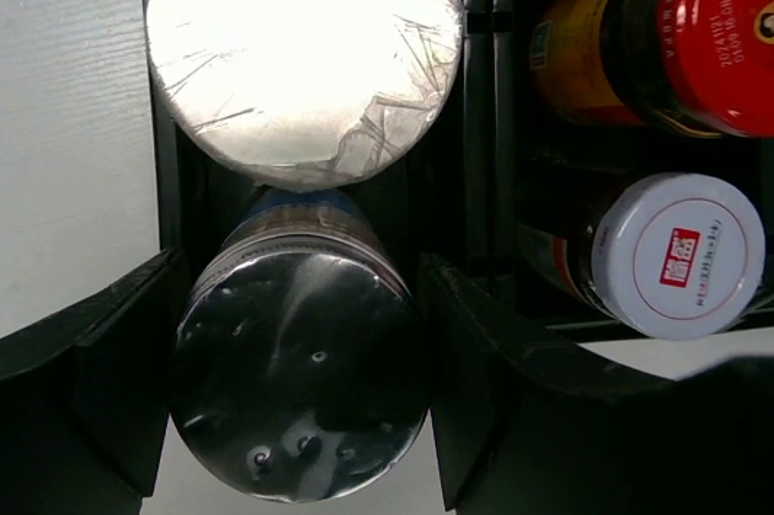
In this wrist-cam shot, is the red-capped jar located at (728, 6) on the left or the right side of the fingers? Hmm, right.
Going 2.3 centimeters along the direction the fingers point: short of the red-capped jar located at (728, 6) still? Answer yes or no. Yes
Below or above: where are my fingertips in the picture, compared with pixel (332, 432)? In the picture, the fingertips are above pixel (332, 432).
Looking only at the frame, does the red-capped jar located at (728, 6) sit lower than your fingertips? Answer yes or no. No.
